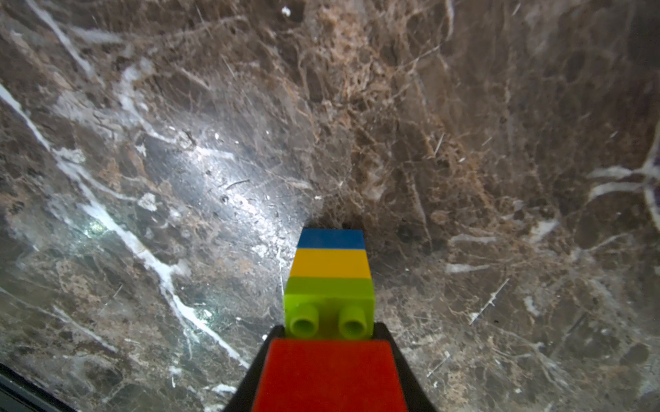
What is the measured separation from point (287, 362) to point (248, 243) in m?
0.078

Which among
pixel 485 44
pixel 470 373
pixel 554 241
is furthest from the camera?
pixel 470 373

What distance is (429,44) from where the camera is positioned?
95 mm

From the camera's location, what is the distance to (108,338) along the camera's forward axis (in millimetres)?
158

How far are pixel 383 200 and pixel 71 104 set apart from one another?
0.154 metres

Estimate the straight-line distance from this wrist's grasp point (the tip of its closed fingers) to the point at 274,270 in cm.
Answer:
5.2

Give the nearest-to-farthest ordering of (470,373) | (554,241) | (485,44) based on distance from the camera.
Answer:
(485,44) → (554,241) → (470,373)

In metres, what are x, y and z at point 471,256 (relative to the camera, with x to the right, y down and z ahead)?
(0.077, 0.026, 0.126)

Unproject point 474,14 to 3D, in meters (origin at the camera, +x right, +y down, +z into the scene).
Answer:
(0.057, -0.070, 0.091)

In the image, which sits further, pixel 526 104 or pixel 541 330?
pixel 541 330

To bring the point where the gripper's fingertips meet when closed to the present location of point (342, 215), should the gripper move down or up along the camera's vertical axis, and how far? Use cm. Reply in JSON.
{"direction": "up", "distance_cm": 4.6}

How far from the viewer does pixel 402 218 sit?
12.0cm

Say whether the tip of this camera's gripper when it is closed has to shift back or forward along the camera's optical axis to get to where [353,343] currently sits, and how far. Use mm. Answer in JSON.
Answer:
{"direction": "back", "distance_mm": 29}

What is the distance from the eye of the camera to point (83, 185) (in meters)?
0.121

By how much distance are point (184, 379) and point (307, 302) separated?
157 mm

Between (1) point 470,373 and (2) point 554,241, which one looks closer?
(2) point 554,241

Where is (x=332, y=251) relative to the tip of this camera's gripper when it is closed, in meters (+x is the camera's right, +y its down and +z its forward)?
(0.001, -0.031, 0.009)

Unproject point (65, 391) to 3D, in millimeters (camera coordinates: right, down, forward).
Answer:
(-204, 135, 179)

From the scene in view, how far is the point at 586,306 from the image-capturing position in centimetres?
13.4

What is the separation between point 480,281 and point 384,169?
0.084 meters

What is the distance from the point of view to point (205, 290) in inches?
5.54

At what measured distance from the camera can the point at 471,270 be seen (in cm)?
12.9

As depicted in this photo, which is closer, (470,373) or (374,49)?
(374,49)

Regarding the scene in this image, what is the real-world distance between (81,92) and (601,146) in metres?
0.239

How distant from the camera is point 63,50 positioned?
0.100 metres

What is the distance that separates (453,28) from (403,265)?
104 millimetres

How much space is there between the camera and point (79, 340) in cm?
16.0
